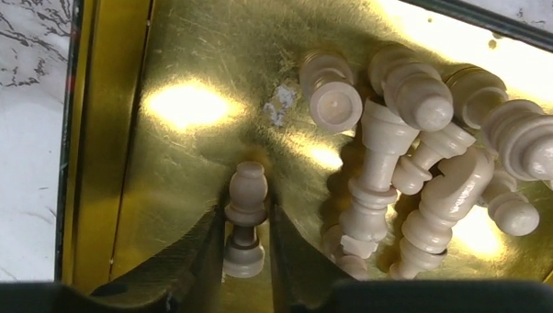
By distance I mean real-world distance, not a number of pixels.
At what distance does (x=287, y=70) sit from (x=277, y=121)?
0.058ft

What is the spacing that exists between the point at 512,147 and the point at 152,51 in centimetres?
10.5

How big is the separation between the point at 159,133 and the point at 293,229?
60mm

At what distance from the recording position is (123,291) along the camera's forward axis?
0.229ft

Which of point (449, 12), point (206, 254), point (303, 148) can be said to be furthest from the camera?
point (303, 148)

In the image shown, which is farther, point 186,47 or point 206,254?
point 186,47

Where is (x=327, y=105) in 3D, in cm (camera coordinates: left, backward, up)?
(-1.3, -10.1, 1.3)

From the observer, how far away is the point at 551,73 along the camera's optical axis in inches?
4.96

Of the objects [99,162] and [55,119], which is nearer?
[99,162]

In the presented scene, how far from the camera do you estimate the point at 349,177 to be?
144mm

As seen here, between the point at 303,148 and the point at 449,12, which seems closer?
the point at 449,12

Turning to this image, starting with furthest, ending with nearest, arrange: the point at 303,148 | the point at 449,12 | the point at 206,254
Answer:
the point at 303,148 → the point at 449,12 → the point at 206,254

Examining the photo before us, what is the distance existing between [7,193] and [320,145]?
0.128 m

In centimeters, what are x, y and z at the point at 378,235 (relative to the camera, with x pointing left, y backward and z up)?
(-3.3, -13.1, -2.6)

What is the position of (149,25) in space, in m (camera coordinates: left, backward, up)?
(0.040, -0.124, 0.041)

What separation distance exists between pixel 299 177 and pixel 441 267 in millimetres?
71

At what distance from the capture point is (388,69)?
114 mm

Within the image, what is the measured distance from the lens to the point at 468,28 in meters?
0.121

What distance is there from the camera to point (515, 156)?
0.090 meters

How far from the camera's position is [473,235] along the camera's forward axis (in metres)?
0.153

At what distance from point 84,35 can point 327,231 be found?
10.5 centimetres

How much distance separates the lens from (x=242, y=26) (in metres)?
0.124

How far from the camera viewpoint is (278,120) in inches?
5.34
